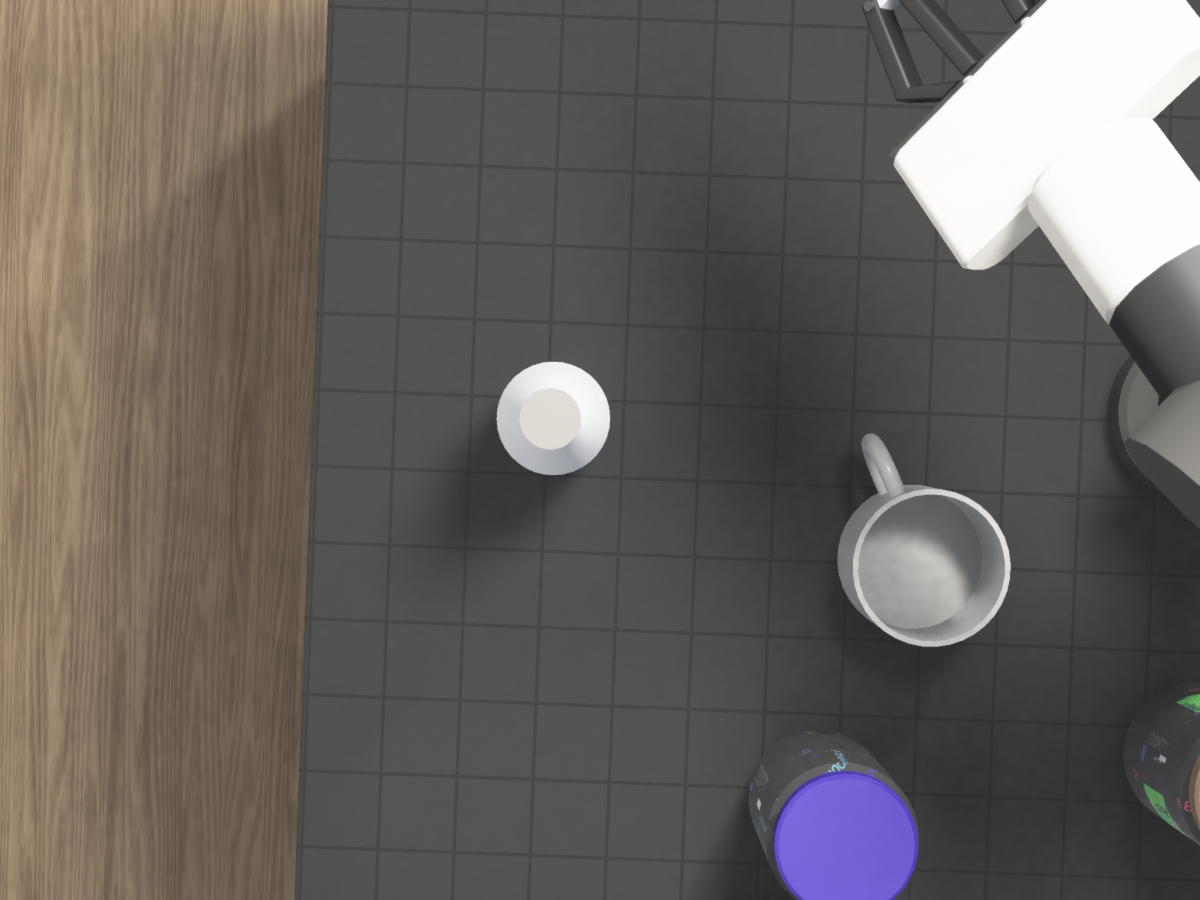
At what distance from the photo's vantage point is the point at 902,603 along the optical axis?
1319 mm

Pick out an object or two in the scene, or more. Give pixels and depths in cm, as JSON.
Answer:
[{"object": "mug", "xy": [921, 558], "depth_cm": 131.8}, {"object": "jar", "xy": [832, 819], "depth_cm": 117.1}]

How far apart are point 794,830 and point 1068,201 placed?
1.431ft

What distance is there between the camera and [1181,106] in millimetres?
1319

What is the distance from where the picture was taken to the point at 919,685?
4.342 ft

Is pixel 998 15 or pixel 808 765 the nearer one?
pixel 808 765

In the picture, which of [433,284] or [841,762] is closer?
[841,762]

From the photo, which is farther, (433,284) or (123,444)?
(123,444)

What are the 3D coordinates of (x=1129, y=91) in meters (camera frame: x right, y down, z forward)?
(0.203, -0.138, 0.858)

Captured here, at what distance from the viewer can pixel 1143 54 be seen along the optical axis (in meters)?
0.853

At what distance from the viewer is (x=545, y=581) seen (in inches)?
52.02

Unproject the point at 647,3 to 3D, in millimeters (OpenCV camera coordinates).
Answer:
(28, -263, 1316)

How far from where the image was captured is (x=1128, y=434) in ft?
4.223

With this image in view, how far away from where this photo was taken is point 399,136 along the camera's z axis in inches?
51.85

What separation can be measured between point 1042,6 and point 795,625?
524 mm

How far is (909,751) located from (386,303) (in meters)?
0.408

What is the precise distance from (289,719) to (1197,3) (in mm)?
1209

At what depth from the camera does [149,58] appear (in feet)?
7.134
